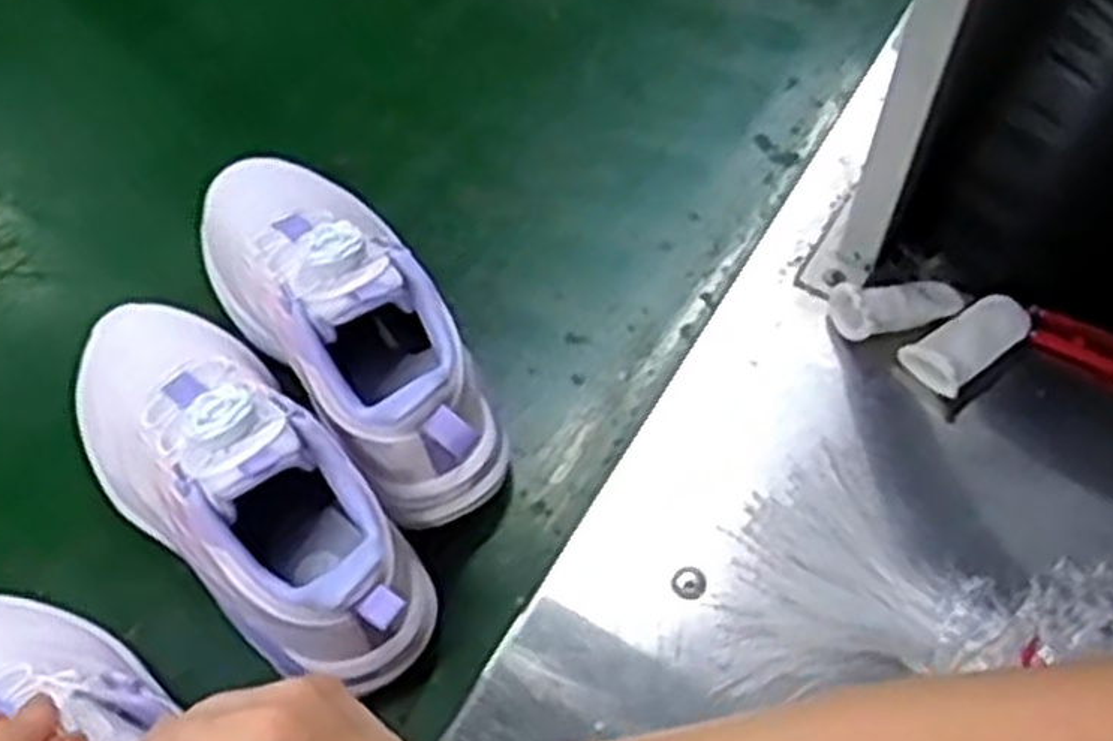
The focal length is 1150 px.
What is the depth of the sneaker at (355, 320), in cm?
53.6
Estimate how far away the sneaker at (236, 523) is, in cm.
49.8
